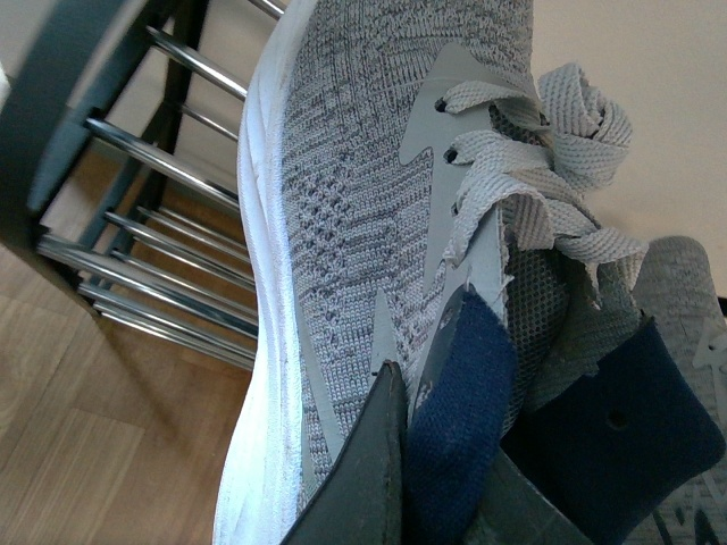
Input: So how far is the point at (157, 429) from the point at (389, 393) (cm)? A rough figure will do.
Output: 71 cm
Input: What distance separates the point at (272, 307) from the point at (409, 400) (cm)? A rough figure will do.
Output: 6 cm
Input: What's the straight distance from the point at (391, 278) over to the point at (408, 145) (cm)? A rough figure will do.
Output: 3 cm
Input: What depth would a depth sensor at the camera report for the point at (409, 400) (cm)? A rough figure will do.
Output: 7 cm
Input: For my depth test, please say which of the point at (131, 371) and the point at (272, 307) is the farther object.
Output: the point at (131, 371)
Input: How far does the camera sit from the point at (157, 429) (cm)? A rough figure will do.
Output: 68 cm
